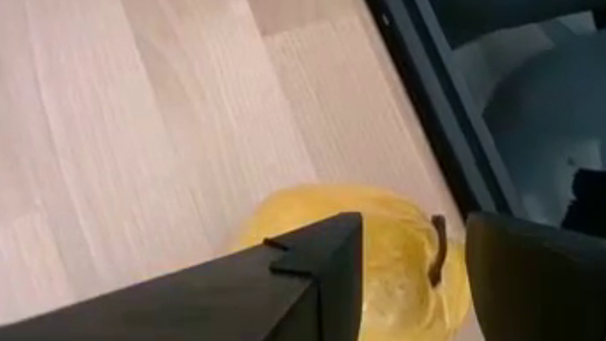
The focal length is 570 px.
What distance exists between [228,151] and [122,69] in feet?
0.174

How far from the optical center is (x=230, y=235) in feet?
0.742

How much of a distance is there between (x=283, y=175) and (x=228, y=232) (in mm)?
32

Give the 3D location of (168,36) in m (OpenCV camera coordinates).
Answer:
(-0.055, -0.056, 0.244)

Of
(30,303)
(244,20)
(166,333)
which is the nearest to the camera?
(166,333)

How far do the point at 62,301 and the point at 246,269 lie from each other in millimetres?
159

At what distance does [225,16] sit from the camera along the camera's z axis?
0.253 m

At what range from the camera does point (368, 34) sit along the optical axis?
0.268 metres

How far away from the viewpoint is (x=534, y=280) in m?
0.078

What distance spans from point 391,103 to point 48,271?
0.153 m

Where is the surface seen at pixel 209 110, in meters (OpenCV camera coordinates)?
(-0.038, -0.025, 0.238)

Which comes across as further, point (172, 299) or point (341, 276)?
point (341, 276)

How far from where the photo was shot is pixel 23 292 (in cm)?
20.5

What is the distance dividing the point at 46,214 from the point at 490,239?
171mm

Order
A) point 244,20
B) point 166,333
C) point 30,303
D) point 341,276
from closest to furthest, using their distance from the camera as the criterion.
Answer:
1. point 166,333
2. point 341,276
3. point 30,303
4. point 244,20

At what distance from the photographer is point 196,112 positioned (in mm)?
237

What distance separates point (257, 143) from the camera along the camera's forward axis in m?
0.239

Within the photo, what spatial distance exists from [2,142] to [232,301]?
0.623ft

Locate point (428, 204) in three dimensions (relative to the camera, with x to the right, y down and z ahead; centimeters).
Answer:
(5.6, 1.5, 24.9)

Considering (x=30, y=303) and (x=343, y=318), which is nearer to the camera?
(x=343, y=318)

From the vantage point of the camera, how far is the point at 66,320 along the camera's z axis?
0.170ft

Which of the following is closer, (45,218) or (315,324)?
(315,324)

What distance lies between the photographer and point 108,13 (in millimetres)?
240
